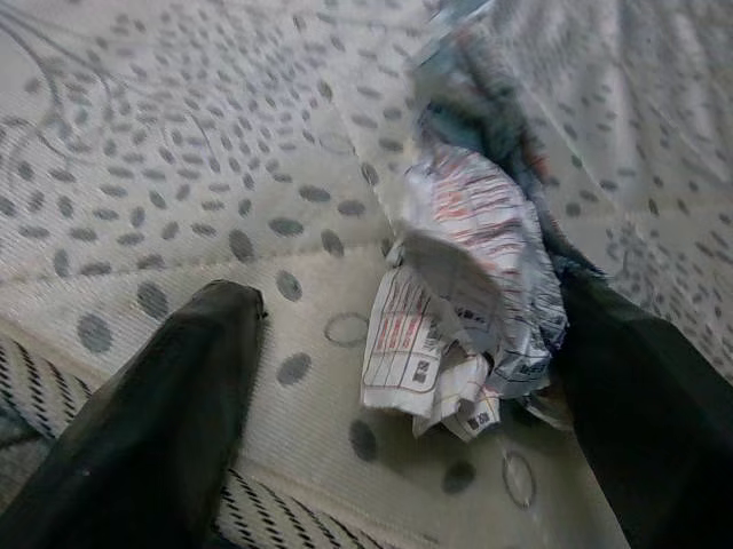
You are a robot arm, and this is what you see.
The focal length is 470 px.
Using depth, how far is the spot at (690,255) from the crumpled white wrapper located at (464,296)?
Approx. 11.3 cm
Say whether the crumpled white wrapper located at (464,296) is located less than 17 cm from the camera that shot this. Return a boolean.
True
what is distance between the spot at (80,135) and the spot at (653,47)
Approx. 28.4 cm
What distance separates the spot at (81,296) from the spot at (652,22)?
Approx. 33.5 cm
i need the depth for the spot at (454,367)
Approx. 8.5 cm
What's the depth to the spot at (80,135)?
Approx. 11.3 cm
